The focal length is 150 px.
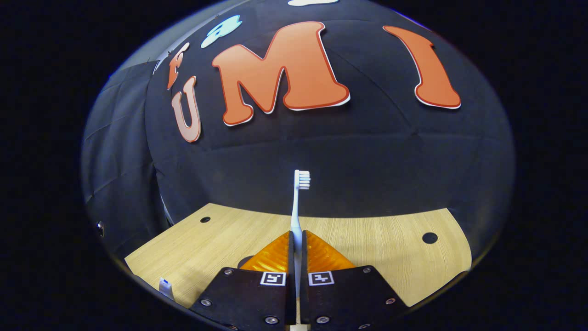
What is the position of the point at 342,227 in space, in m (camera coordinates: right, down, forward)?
(0.146, 0.199, 0.401)

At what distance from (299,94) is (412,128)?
268mm

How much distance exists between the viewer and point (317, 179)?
0.397 meters

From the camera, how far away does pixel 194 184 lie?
26.68 inches

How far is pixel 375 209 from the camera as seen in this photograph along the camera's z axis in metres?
0.384

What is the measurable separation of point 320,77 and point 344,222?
0.455m

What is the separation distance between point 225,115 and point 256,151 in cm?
16.1

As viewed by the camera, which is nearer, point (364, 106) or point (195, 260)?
point (364, 106)

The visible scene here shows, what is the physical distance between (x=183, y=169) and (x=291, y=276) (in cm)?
85.6

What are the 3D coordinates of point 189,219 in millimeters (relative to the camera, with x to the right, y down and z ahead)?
(-511, 273, 539)

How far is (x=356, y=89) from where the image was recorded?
0.242 metres

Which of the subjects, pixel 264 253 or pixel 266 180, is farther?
pixel 266 180

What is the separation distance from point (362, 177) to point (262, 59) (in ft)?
1.403

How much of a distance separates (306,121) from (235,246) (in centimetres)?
44.9

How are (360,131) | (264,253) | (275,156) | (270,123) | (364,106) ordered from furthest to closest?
(275,156) > (270,123) > (360,131) > (364,106) > (264,253)

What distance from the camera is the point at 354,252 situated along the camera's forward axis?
0.293m

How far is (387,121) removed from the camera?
9.94 inches

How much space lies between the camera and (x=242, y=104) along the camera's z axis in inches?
13.58

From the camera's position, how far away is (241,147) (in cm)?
42.8

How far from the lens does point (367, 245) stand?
0.305m

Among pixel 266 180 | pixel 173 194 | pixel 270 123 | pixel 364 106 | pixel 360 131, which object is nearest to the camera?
pixel 364 106

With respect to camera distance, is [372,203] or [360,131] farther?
[372,203]

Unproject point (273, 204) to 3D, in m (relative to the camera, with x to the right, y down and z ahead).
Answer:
(-0.076, 0.142, 0.514)
